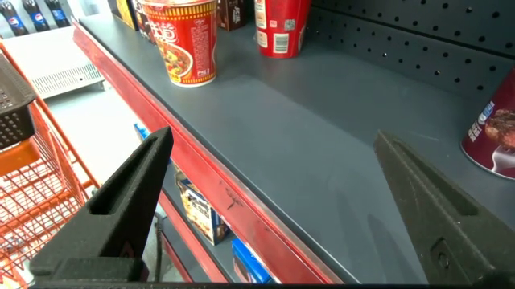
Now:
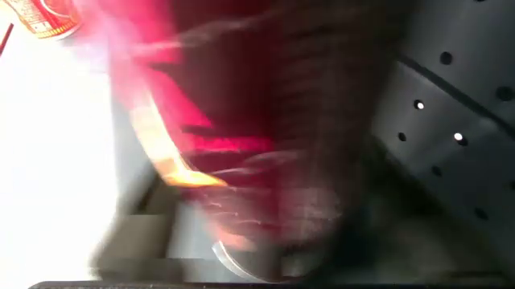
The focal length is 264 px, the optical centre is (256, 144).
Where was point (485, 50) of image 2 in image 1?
out of view
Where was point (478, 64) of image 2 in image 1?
out of view
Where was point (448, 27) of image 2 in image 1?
out of view
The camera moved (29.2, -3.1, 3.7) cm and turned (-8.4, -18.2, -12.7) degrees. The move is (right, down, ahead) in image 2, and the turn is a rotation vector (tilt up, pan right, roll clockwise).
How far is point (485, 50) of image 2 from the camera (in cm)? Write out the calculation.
In image 1: out of view, so can't triangulate
Depth by eye: about 10.1 cm
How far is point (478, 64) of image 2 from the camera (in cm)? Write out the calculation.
In image 1: out of view, so can't triangulate
Depth by eye: about 10.5 cm
